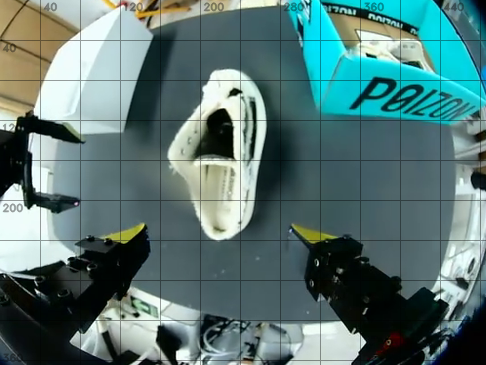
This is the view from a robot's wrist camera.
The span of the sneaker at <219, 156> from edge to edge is 126 mm.
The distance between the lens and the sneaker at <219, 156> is 231 mm.
